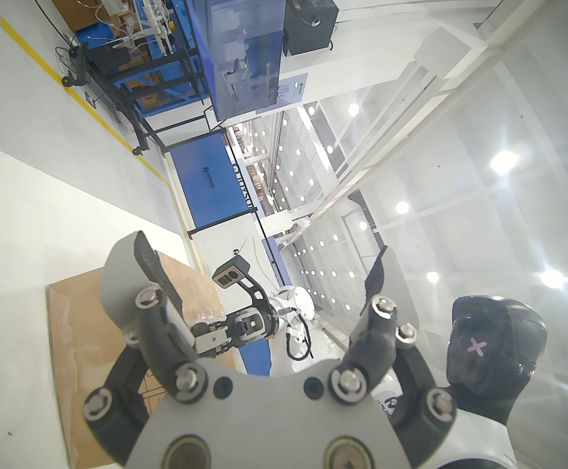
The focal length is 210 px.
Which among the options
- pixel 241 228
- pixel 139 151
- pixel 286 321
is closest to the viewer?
pixel 286 321

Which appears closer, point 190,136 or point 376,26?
point 376,26

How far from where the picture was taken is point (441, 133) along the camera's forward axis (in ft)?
12.014

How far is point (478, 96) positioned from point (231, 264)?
16.276ft

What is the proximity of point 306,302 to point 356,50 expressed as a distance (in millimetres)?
3728

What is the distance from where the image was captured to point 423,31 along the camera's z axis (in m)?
2.651

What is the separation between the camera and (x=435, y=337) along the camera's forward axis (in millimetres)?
4312

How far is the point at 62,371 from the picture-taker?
0.242 meters

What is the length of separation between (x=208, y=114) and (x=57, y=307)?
3.099m

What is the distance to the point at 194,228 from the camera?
3.276m

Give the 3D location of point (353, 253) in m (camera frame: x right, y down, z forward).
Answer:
(2.375, 0.452, 6.096)

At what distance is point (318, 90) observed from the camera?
3270 millimetres

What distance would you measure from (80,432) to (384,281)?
366 mm

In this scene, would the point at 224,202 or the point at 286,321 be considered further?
the point at 224,202

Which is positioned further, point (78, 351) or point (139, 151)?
point (139, 151)

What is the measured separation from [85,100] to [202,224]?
6.336 ft

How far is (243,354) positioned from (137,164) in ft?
9.060

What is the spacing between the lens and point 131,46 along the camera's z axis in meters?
1.864

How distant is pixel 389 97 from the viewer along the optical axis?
12.761ft

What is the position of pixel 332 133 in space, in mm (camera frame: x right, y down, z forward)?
(1516, -2616, 5240)

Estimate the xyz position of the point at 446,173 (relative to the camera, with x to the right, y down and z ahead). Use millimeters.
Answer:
(3198, -1181, 3720)

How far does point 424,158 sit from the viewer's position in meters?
3.985

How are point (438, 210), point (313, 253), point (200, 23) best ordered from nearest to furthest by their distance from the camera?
point (200, 23)
point (438, 210)
point (313, 253)
